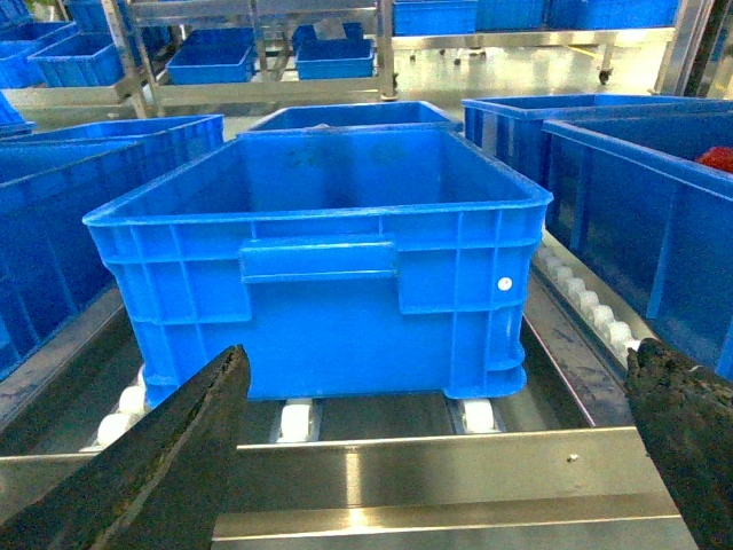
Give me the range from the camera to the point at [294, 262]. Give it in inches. 11.4
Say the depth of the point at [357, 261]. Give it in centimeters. 29.0
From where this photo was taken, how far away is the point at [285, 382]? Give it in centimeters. 35.3
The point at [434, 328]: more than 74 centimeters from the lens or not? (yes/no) No.
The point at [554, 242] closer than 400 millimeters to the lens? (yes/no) No.
